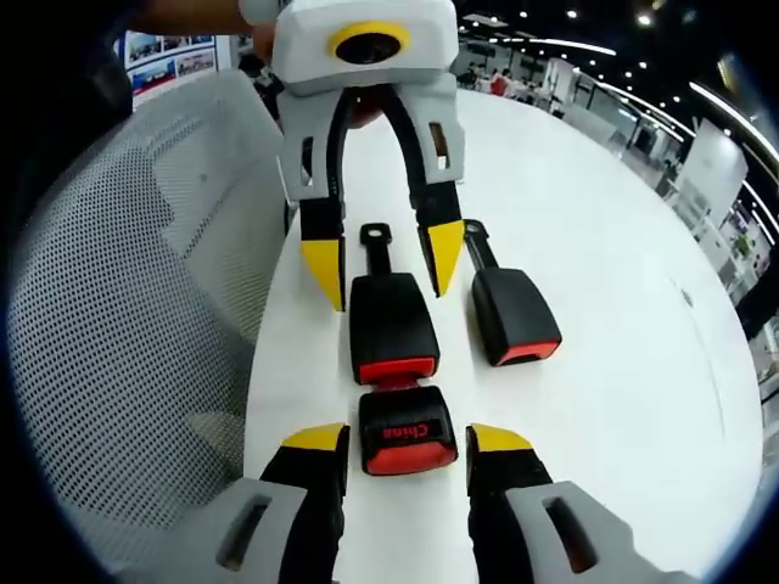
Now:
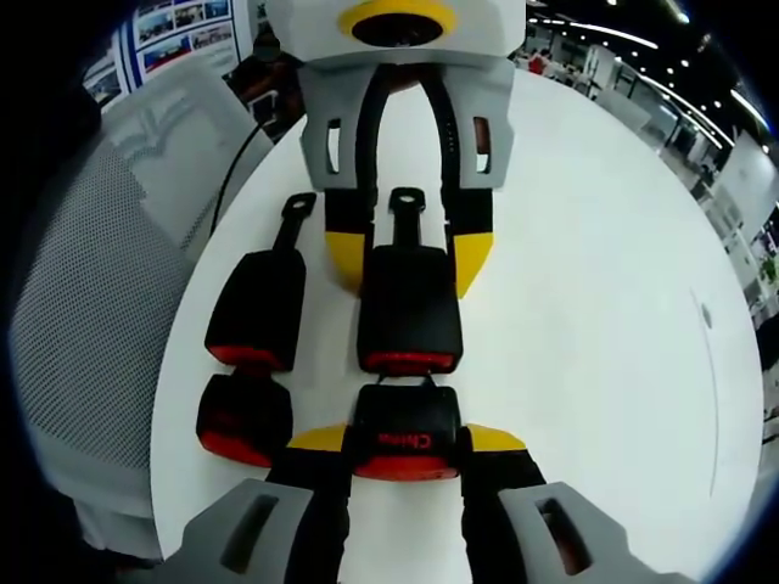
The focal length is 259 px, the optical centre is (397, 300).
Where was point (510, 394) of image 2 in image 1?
[576, 364]
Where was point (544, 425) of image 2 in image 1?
[600, 382]
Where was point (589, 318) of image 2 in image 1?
[607, 307]
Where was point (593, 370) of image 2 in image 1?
[618, 342]
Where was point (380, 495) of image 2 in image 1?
hidden
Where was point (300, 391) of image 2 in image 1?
hidden
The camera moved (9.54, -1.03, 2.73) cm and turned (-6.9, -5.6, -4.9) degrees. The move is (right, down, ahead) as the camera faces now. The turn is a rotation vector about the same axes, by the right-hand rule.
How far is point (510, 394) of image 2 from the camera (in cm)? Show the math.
Same point in image 1: (576, 364)
Lens distortion: too large to triangulate
Estimated depth ≈ 14.0 cm
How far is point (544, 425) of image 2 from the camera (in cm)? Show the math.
Same point in image 1: (600, 382)
Lens distortion: too large to triangulate
Estimated depth ≈ 12.9 cm
